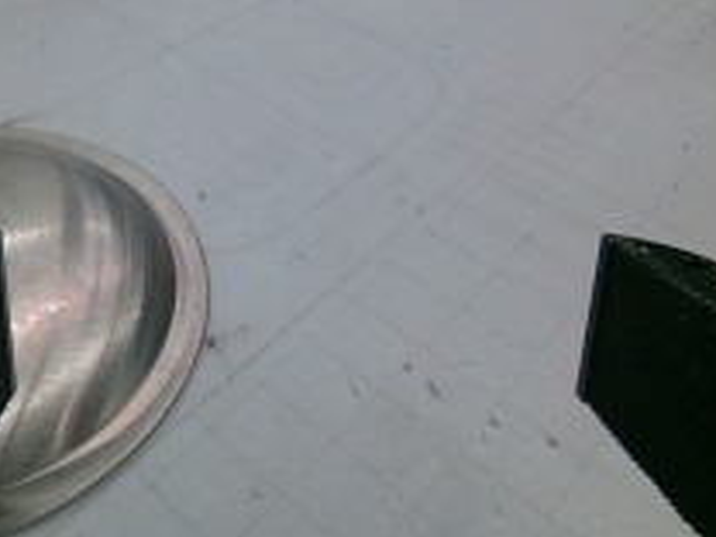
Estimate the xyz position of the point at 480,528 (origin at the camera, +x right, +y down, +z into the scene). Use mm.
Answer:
(27, 59, 180)

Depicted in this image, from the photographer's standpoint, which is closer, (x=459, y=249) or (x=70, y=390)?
(x=70, y=390)

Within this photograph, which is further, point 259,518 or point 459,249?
point 459,249

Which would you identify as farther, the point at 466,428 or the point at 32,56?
the point at 32,56

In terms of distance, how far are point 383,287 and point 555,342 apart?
0.162 ft

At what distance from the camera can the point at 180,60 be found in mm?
288

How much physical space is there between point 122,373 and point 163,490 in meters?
0.03

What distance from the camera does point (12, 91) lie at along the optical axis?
259 mm

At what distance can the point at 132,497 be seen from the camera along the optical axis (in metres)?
0.17

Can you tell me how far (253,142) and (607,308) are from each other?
179 millimetres

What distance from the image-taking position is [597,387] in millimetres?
105

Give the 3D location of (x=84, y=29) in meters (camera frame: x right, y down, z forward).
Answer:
(-0.114, -0.100, 0.293)

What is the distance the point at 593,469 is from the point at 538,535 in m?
0.03

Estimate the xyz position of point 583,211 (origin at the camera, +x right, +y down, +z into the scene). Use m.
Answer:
(0.073, -0.019, 0.264)

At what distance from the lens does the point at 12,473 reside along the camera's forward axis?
0.16 metres

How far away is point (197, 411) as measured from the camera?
0.18 metres

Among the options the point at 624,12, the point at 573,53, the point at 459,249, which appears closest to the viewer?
the point at 459,249

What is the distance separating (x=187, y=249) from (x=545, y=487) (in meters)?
0.11

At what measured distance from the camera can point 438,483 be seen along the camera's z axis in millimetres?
185

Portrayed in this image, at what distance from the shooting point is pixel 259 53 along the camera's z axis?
0.985ft

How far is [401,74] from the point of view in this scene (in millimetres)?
304

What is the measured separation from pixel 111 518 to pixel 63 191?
0.353ft

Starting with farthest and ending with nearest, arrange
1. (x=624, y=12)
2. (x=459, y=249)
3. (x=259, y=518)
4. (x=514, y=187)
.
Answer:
1. (x=624, y=12)
2. (x=514, y=187)
3. (x=459, y=249)
4. (x=259, y=518)
